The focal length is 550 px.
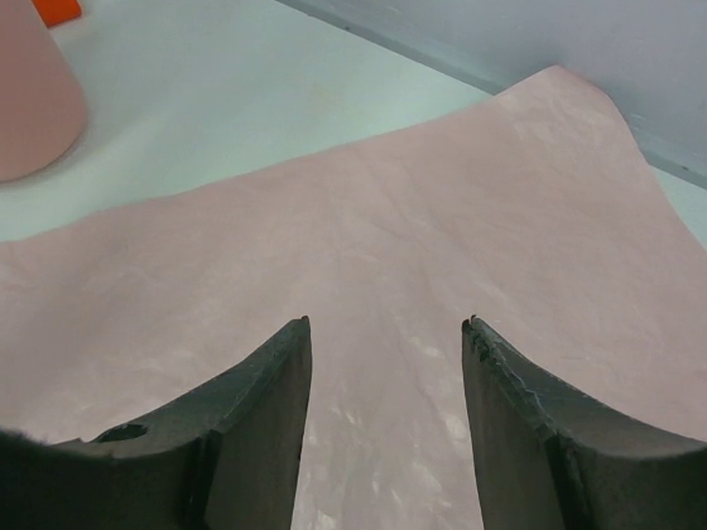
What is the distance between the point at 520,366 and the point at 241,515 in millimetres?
57

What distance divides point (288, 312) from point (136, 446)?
316mm

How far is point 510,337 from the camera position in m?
0.38

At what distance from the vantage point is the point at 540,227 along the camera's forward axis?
0.43m

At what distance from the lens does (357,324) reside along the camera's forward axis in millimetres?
382

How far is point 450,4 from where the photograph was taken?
0.49 meters

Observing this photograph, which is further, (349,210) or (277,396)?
(349,210)

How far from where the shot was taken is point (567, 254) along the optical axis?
16.48 inches

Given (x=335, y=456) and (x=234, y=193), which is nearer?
(x=335, y=456)

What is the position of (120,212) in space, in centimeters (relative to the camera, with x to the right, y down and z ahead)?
(-17.1, -3.9, 41.6)

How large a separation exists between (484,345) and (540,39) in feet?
1.44

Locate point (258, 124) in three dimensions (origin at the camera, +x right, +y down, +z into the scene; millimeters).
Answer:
(-80, -119, 469)

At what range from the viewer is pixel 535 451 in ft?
0.23

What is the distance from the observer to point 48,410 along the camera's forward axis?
1.120ft

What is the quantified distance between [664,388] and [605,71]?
274mm

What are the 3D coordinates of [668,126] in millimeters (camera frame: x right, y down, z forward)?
(283, -124, 469)

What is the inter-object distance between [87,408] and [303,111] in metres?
0.28

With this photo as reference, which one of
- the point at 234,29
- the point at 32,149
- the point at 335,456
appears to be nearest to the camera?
the point at 335,456

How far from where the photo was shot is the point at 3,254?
393 mm

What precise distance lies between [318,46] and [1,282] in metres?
0.33

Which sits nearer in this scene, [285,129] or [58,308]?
[58,308]

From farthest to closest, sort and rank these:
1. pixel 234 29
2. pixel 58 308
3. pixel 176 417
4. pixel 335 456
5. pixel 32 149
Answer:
pixel 234 29, pixel 32 149, pixel 58 308, pixel 335 456, pixel 176 417

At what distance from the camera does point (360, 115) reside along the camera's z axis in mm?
480
